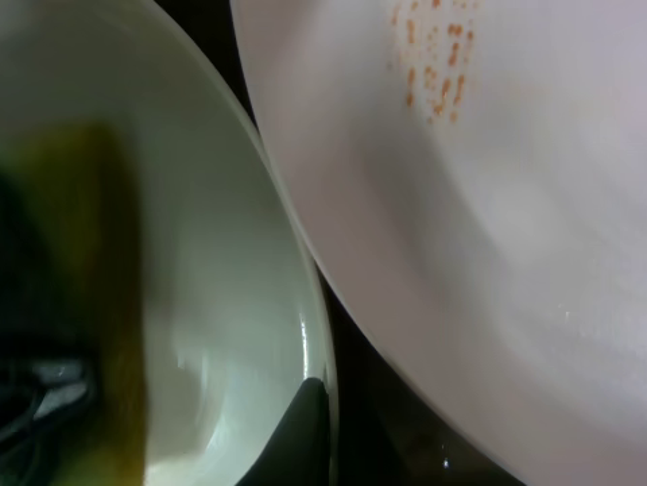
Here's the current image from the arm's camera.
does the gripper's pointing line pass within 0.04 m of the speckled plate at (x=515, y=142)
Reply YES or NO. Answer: NO.
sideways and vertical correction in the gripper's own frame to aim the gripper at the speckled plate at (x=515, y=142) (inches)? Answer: Aligning the claw with the speckled plate at (x=515, y=142) in the gripper's frame takes 1.4 in to the right and 2.1 in up.
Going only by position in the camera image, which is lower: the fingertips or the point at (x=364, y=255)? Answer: In the camera image, the fingertips appear lower than the point at (x=364, y=255).
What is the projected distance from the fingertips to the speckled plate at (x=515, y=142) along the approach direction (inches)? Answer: Measured along the approach axis, the fingertips are short of the speckled plate at (x=515, y=142) by 0.4 in.
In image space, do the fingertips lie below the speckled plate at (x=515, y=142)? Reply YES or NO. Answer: YES.
